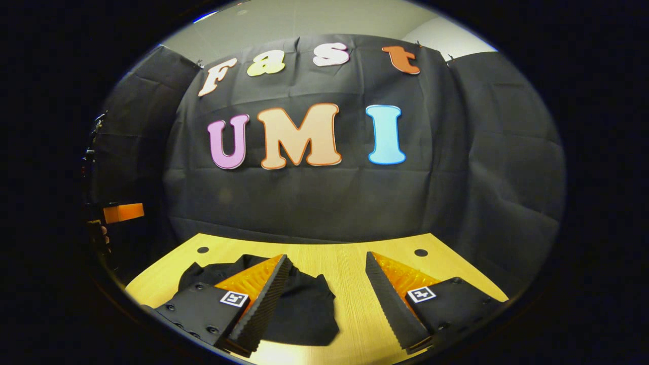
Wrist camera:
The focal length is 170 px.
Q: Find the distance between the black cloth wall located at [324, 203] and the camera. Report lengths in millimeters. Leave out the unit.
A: 724
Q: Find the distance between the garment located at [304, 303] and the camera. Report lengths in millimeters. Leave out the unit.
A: 310
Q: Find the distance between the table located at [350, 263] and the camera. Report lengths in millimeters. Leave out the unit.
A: 504
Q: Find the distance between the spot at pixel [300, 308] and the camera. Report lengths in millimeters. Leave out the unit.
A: 289
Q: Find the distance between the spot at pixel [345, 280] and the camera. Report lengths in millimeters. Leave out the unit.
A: 420
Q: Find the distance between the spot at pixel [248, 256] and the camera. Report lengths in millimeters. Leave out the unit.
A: 500
